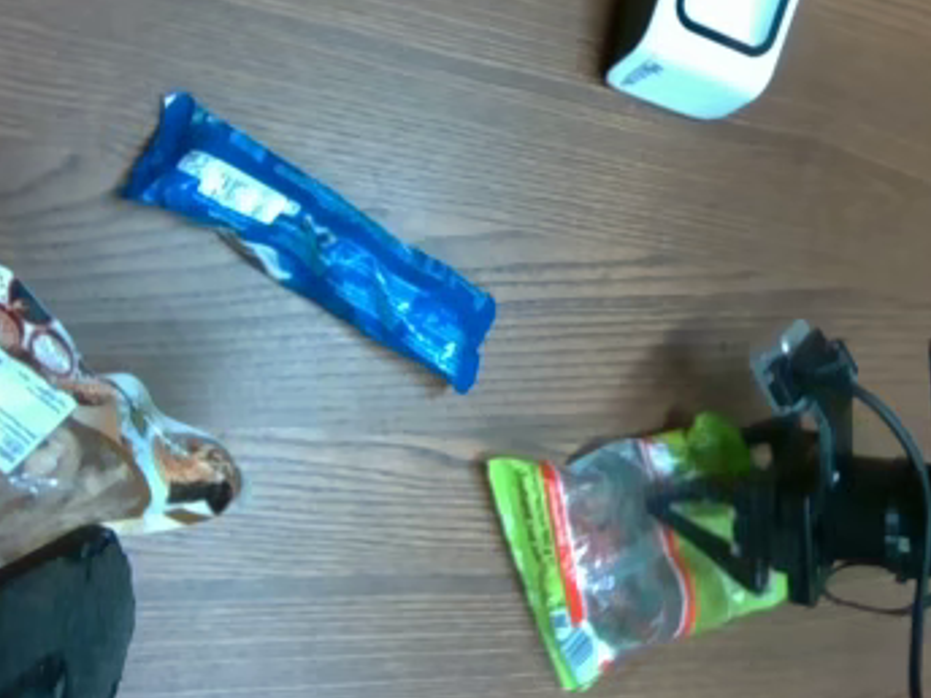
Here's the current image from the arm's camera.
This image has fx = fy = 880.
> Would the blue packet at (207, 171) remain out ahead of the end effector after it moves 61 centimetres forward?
No.
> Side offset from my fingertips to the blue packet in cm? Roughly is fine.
Left by 17 centimetres.
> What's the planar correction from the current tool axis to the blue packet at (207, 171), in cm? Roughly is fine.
Left by 17 centimetres and down by 7 centimetres.
